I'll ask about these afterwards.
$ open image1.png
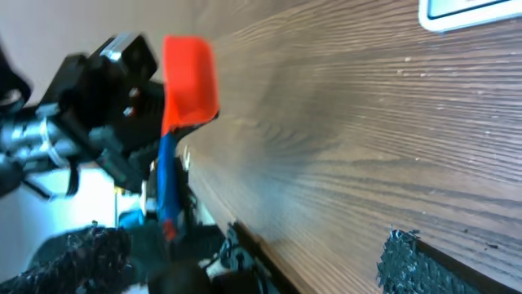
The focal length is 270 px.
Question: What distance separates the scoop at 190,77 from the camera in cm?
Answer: About 16.8 cm

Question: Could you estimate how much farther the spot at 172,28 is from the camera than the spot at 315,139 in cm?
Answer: About 44.0 cm

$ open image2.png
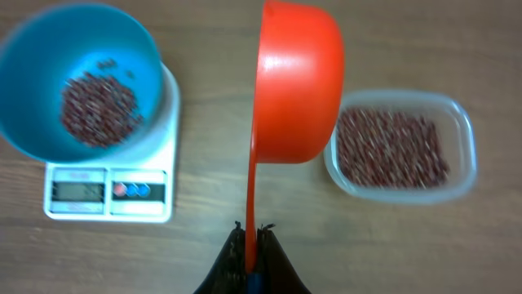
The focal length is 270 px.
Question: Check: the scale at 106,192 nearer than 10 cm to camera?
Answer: No

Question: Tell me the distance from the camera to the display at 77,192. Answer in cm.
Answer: About 32.0 cm

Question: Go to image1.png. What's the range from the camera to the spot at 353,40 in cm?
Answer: About 26.1 cm

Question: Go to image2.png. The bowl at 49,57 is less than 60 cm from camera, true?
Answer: Yes

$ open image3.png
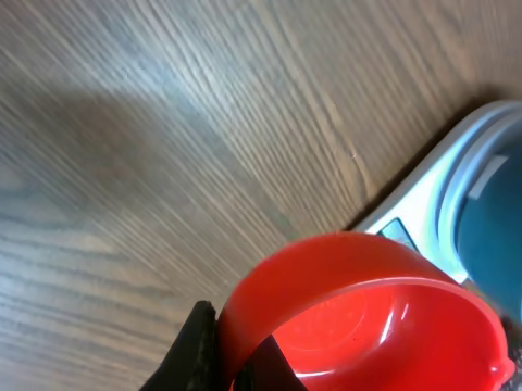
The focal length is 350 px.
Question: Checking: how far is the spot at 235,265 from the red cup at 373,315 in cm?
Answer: About 15.2 cm

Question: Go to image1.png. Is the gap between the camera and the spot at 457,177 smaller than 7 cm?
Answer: No

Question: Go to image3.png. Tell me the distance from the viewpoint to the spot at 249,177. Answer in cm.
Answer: About 22.9 cm

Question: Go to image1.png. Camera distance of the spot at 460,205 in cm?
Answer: About 18.0 cm

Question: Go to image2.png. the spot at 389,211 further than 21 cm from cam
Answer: Yes

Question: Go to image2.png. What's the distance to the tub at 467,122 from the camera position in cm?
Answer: About 28.5 cm

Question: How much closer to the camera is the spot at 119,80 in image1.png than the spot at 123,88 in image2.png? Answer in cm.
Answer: 10.8 cm

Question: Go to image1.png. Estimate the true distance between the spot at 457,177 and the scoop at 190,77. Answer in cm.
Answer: About 19.3 cm

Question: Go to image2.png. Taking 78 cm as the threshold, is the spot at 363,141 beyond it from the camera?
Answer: No

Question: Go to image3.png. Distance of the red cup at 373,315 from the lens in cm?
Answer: About 10.7 cm

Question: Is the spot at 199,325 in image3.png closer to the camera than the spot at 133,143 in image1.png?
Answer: Yes

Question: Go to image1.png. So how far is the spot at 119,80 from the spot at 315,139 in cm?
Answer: About 20.9 cm

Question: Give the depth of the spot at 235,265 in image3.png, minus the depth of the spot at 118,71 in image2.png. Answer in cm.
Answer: -7.2 cm

